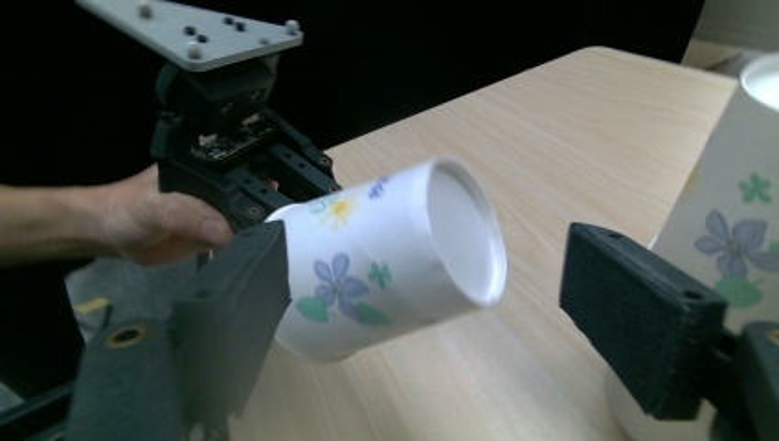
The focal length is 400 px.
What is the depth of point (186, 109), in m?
0.188
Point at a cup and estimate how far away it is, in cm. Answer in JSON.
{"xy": [395, 252], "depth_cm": 13.2}
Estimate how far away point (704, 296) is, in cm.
6.3
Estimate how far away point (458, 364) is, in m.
0.257
